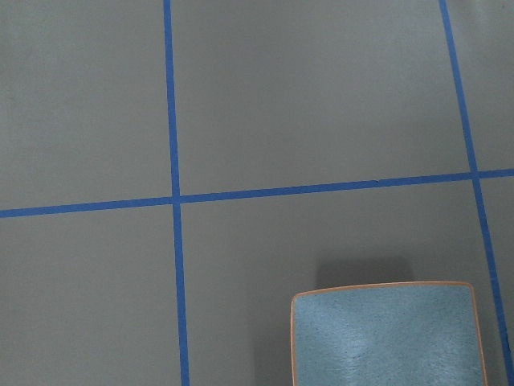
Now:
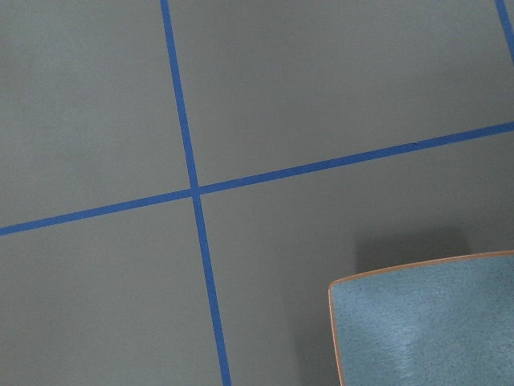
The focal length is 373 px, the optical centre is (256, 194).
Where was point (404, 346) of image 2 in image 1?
[351, 358]
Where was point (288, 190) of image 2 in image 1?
[262, 209]
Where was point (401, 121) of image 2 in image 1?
[367, 160]
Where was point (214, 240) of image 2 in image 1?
[188, 247]
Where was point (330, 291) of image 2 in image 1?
[293, 303]
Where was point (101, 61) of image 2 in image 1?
[99, 65]
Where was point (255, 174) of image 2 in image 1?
[234, 190]
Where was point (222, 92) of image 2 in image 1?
[212, 111]
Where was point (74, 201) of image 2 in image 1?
[54, 195]
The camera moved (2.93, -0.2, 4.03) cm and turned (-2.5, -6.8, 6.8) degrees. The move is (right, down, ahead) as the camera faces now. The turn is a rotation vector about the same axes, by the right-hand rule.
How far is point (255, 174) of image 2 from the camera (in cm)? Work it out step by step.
Same point in image 1: (234, 190)
Lens distortion: small
With the camera's turn undone = (234, 190) rotated by (2.5, 6.8, -6.8) degrees = (277, 174)
Shift in x = 277 - 255 = 22 px
Pixels from centre = 277 - 256 = 21 px
Depth = (focal length * move right - pixels from centre * move ahead) / shift = (373 * 2.93 - 21 * 4.03) / 22 = (1092.89 - 84.63) / 22 = 1008.26 / 22 = 45.8 cm
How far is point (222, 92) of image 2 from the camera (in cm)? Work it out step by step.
Same point in image 1: (212, 111)
Lens distortion: small
With the camera's turn undone = (212, 111) rotated by (2.5, 6.8, -6.8) degrees = (246, 98)
Shift in x = 246 - 222 = 24 px
Pixels from centre = 246 - 256 = -10 px
Depth = (focal length * move right - pixels from centre * move ahead) / shift = (373 * 2.93 - (-10) * 4.03) / 24 = (1092.89 - (-40.3)) / 24 = 1133.19 / 24 = 47.2 cm
